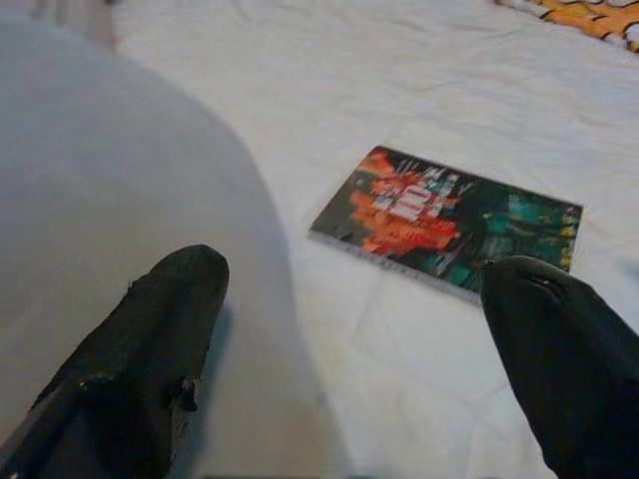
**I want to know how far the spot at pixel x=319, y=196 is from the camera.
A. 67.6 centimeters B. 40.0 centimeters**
B. 40.0 centimeters

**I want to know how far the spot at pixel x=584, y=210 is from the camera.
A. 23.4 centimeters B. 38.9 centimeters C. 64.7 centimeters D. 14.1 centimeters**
B. 38.9 centimeters

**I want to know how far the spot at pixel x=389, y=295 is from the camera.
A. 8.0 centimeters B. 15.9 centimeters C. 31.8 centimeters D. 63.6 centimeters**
C. 31.8 centimeters

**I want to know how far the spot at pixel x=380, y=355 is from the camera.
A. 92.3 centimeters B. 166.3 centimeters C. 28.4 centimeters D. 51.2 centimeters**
C. 28.4 centimeters

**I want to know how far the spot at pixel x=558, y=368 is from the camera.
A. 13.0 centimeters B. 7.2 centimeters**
B. 7.2 centimeters

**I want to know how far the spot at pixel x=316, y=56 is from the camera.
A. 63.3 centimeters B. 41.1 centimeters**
A. 63.3 centimeters

